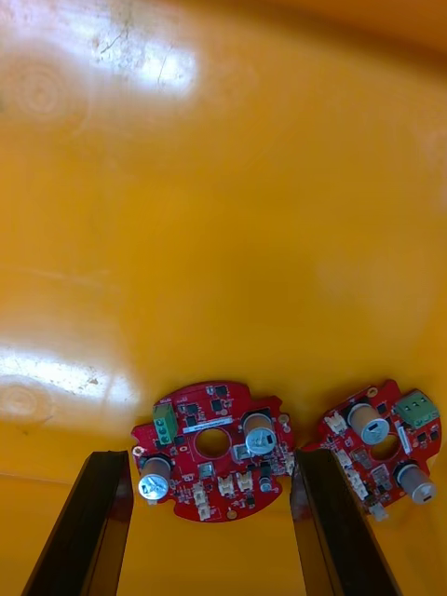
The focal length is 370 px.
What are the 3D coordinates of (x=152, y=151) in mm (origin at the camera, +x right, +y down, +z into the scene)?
(-27, -60, 158)

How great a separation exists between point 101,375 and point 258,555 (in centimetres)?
14.2

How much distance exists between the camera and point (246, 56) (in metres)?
0.147

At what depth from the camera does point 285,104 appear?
0.505 ft

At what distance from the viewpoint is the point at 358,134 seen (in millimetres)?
159

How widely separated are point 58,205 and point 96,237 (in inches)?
0.86

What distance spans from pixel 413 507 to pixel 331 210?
0.674 feet

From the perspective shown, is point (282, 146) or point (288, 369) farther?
point (288, 369)

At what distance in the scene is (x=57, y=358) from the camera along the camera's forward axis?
19.3 cm

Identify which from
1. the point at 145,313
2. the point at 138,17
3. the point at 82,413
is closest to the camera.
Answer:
the point at 138,17

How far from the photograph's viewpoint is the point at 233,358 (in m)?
0.196

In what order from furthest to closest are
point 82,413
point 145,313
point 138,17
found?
point 82,413 → point 145,313 → point 138,17

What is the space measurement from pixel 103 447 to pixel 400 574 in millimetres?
196

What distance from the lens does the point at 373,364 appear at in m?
0.201

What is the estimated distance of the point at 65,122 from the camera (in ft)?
0.501

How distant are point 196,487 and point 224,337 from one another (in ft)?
0.301

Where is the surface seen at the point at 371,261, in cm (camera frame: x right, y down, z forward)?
(7.7, -1.4, 18.0)

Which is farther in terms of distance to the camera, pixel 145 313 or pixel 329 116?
pixel 145 313

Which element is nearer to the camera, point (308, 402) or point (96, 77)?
point (96, 77)

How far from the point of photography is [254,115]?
0.155m

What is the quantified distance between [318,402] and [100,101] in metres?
0.188

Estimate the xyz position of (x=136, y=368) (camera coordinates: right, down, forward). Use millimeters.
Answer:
(-42, 43, 196)

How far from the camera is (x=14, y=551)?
0.629 ft
